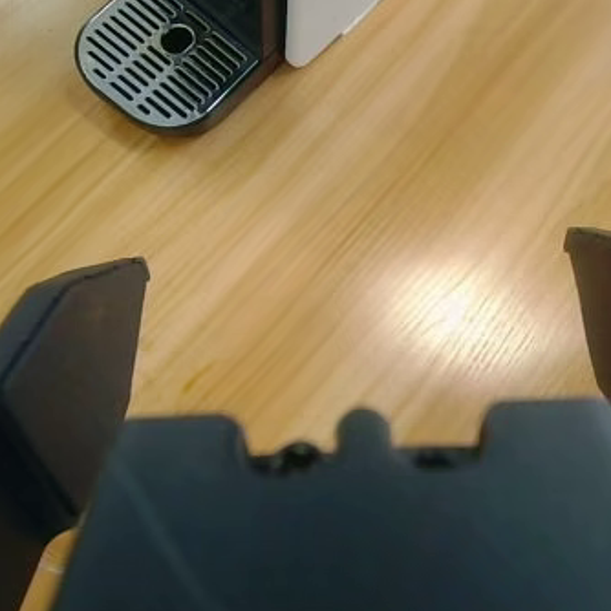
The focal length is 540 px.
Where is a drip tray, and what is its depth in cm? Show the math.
Pixel: (152, 53)
Edge pixels: (99, 10), (219, 109)
Size in pixels = √((219 - 99)² + (109 - 10)²) = 156 px
Physical size ≈ 8.5 cm
Distance = focal length × physical size / size in pixels = 540 × 8.5 / 156 = 29.4 cm
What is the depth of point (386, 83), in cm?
34.5
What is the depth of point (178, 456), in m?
0.055
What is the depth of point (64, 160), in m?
0.303
